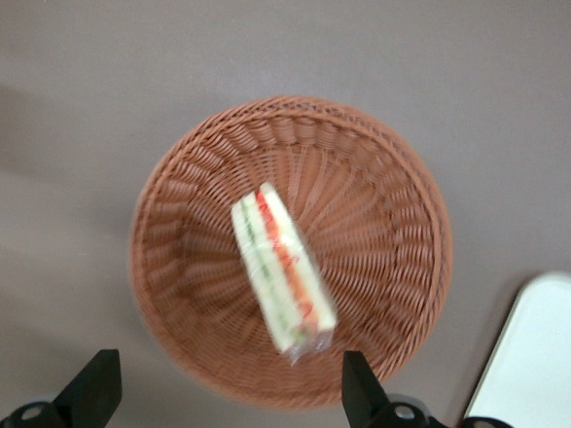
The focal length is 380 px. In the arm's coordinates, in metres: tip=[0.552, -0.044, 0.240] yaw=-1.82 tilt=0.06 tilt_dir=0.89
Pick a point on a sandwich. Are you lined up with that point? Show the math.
Sandwich: pixel (284, 267)
Spot straight below the gripper: (255, 274)
Offset right in the image ≈ 0.024 m
Offset up in the image ≈ 0.007 m
Image right, in the arm's axes = (cos(yaw), sin(yaw)) = (cos(-1.82), sin(-1.82)) = (-0.247, -0.969)
Image up, in the arm's axes = (-sin(yaw), cos(yaw)) = (0.969, -0.247)
Move = offset right × image right + offset up × image up = 0.024 × (-0.247, -0.969) + 0.007 × (0.969, -0.247) = (0.001, -0.025) m
Target = tip + move = (0.552, -0.044) + (0.001, -0.025) = (0.553, -0.069) m
Length of the move = √(0.001² + (-0.025)²) = 0.025 m
Lined up (within 0.02 m)? 0.025 ≥ 0.02, so no
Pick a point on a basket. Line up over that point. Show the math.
Basket: pixel (376, 162)
Spot straight below the gripper: (255, 274)
Offset right in the image ≈ 0.109 m
Offset up in the image ≈ 0.091 m
Image right, in the arm's axes = (cos(yaw), sin(yaw)) = (cos(-1.82), sin(-1.82)) = (-0.247, -0.969)
Image up, in the arm's axes = (-sin(yaw), cos(yaw)) = (0.969, -0.247)
Move = offset right × image right + offset up × image up = 0.109 × (-0.247, -0.969) + 0.091 × (0.969, -0.247) = (0.061, -0.128) m
Target = tip + move = (0.552, -0.044) + (0.061, -0.128) = (0.613, -0.172) m
Length of the move = √(0.061² + (-0.128)²) = 0.142 m
Lined up before moving (within 0.02 m)? 0.142 ≥ 0.02, so no
